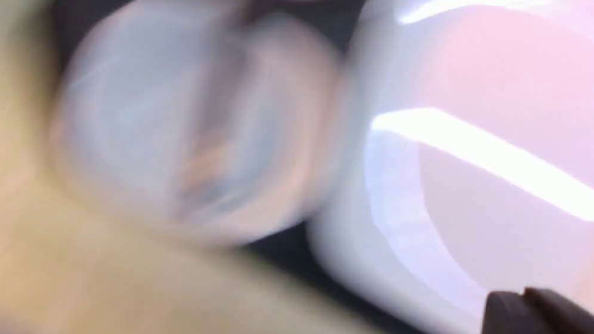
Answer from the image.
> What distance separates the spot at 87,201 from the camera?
Around 31.5cm.
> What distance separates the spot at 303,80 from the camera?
Around 31.8cm.
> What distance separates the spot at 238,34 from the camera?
Around 32.3cm.
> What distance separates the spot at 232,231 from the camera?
Around 31.2cm.
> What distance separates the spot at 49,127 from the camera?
Around 31.9cm.
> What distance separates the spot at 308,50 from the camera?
Around 32.4cm.
